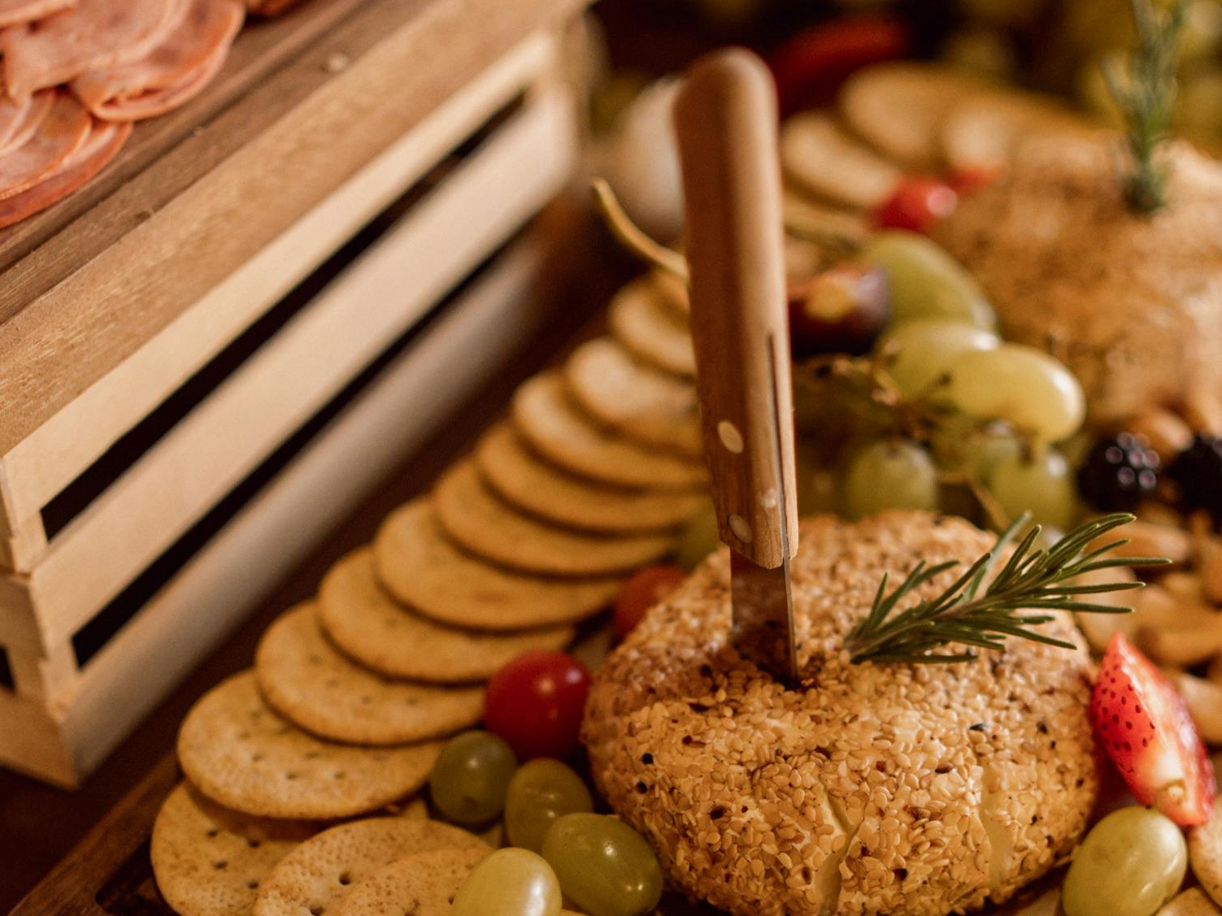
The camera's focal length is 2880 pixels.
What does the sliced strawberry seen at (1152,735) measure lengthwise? I'd put the sliced strawberry seen at (1152,735) at 4.2 centimetres.
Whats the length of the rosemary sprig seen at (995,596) About 6.5 centimetres, I think.
